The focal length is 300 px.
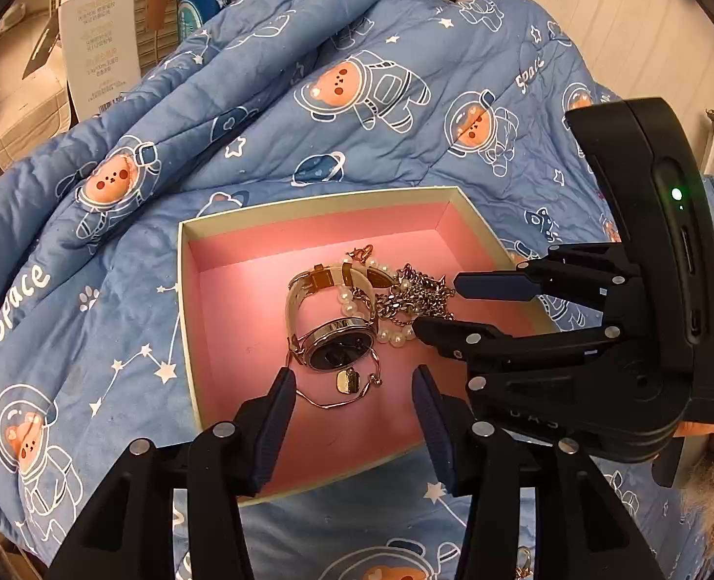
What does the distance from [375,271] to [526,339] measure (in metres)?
0.097

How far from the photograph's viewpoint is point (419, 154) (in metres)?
0.265

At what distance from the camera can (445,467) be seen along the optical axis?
0.212 ft

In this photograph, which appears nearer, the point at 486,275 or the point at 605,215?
the point at 486,275

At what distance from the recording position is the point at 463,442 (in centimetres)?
6.9

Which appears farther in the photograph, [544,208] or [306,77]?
[544,208]

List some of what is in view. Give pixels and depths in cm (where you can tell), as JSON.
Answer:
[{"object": "pink-lined box", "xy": [188, 318], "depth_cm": 12.7}, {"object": "gold charm bangle", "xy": [349, 384]}]

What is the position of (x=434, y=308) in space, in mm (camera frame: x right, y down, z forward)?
(54, 13, 202)

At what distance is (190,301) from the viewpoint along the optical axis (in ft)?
0.455

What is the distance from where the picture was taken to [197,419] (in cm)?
9.7

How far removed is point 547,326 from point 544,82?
314mm

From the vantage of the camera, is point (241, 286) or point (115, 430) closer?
point (115, 430)

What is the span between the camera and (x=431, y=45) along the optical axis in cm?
19.4

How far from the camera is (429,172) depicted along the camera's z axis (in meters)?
0.282

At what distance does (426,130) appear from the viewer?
249 millimetres

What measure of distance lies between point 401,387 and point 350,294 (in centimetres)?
6.7

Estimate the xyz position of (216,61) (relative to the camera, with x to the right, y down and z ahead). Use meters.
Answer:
(-0.114, -0.187, 0.171)

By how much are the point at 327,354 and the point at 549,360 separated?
105 mm
